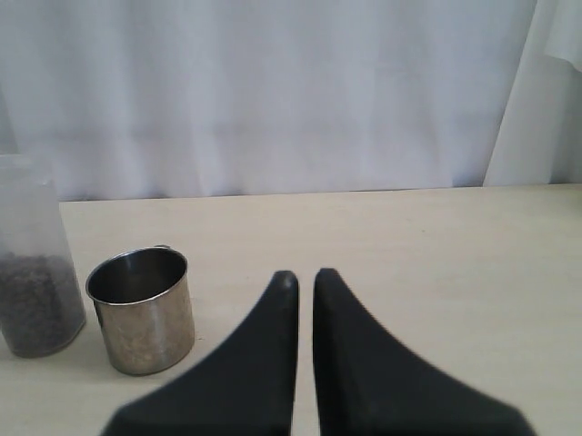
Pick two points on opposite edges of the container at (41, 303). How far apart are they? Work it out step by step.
Physical size ≈ 18.2 cm
Opposite edges: (42, 161), (42, 355)
Size in the image = 355 - 161 = 194 px
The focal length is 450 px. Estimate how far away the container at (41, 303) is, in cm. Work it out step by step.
Distance = focal length × physical size / size in the image = 450 × 18.2 / 194 = 42.2 cm
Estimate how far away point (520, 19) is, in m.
0.632
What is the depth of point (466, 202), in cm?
70.5
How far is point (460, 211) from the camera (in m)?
0.676
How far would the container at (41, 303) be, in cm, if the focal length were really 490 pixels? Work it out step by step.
Distance = focal length × physical size / size in the image = 490 × 18.2 / 194 = 46.0 cm
